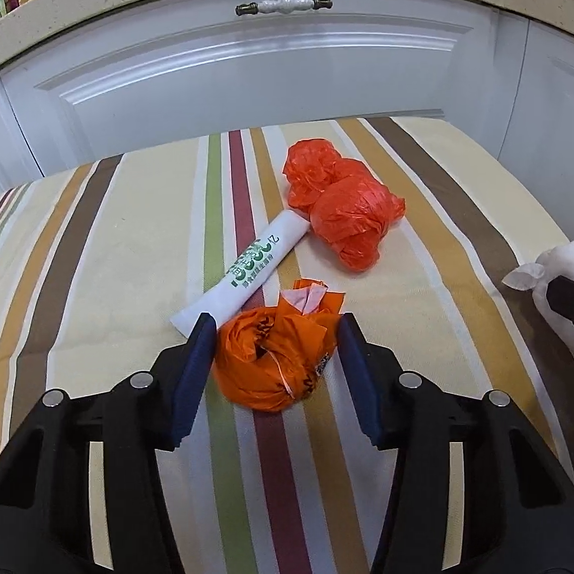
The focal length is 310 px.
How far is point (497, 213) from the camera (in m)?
0.184
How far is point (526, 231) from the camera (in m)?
0.169
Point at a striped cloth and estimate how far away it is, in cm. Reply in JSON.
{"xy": [57, 281], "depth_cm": 17.4}
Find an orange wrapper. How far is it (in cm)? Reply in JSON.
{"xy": [272, 354], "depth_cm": 10.7}
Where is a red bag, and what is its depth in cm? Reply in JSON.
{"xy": [351, 209], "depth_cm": 14.0}
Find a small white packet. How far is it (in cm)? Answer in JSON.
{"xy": [281, 236], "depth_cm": 16.9}
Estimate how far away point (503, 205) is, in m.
0.189
